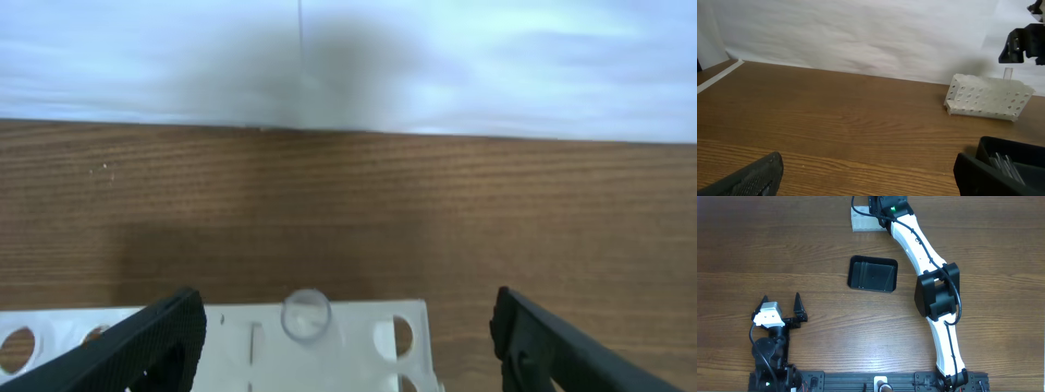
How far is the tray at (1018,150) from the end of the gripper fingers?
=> I estimate 37.6 cm.
